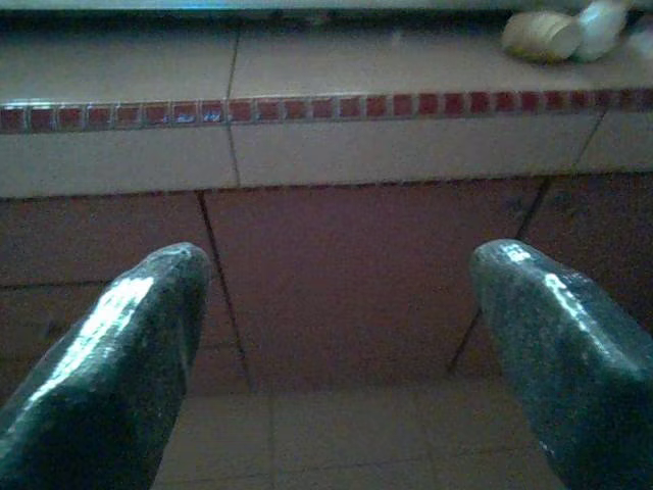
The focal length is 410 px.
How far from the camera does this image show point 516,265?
81 millimetres

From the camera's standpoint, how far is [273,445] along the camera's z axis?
2.429 feet

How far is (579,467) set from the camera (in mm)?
63

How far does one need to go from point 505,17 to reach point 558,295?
0.39 m

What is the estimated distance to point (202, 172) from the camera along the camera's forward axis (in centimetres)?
32.0

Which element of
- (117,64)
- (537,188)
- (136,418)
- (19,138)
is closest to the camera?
(136,418)

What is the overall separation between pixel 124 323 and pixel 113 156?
28.3cm

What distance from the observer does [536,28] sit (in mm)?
333

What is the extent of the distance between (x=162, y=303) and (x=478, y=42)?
390mm

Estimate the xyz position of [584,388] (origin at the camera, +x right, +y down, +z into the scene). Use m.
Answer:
(0.039, 0.023, 0.061)

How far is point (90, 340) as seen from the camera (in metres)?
0.06

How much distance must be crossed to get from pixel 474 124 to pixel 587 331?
10.62 inches

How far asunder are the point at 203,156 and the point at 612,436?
298mm

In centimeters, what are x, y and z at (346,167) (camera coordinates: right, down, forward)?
(1.7, -5.4, 32.2)

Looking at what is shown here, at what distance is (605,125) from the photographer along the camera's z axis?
311mm

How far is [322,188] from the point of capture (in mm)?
385

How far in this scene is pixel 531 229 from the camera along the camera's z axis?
1.443 feet

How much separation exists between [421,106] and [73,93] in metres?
0.26

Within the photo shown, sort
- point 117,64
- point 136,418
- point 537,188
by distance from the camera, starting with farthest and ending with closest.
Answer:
point 537,188, point 117,64, point 136,418

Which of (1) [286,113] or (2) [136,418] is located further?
(1) [286,113]

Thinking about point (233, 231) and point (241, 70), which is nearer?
point (241, 70)

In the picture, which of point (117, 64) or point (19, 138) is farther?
point (117, 64)

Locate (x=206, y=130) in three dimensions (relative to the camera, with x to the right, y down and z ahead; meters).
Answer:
(-0.085, -0.076, 0.295)
